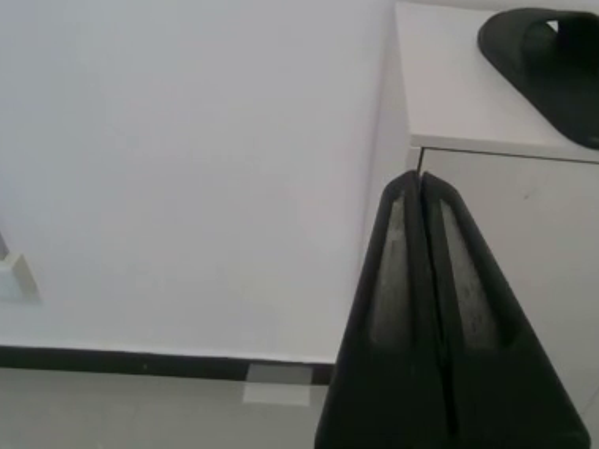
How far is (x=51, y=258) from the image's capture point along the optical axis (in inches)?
27.95

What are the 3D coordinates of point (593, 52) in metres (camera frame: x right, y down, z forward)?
(0.199, -0.117, 0.323)

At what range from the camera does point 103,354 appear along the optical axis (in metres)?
0.827

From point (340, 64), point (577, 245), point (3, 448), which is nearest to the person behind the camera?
point (577, 245)

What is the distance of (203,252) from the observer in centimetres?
68.1

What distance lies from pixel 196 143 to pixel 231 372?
1.345 feet

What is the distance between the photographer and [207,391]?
83.7 centimetres

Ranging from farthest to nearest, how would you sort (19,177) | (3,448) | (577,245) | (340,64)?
1. (3,448)
2. (19,177)
3. (340,64)
4. (577,245)

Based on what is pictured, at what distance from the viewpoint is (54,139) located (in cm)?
59.1

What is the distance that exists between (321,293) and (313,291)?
0.036ft

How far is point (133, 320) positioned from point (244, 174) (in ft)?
1.031

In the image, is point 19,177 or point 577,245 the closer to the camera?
point 577,245

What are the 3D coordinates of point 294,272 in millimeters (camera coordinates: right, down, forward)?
(-5, 62, 691)

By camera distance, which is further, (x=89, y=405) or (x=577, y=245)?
(x=89, y=405)

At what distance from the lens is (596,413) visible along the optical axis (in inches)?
18.25

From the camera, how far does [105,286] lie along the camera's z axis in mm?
737

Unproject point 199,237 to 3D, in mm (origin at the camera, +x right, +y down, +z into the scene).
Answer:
(-120, 16, 665)

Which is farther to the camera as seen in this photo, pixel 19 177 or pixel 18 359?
pixel 18 359

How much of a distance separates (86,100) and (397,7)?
1.069 ft

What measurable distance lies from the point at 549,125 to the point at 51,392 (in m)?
0.811

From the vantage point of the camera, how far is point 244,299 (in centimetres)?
73.5

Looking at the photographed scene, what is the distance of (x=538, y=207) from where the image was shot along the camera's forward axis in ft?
0.987

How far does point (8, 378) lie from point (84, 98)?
51.4 centimetres
